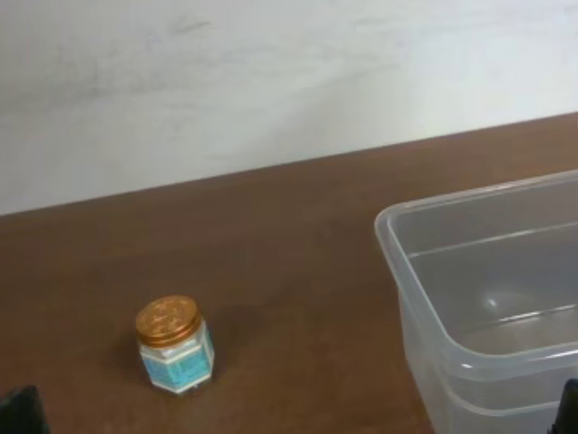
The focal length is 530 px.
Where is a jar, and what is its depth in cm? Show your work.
Pixel: (177, 350)
Edges: (159, 298), (189, 389)
Apparent span = √((189 − 159)² + (389 − 298)²) = 96 px
Actual span ≈ 6.0 cm
Depth = focal length × actual span ÷ apparent span = 530 × 6.0 ÷ 96 = 33.1 cm
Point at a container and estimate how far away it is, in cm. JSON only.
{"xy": [561, 269], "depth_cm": 33.3}
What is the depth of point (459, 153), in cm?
58.3
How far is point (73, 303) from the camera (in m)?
0.435
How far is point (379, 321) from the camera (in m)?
0.366
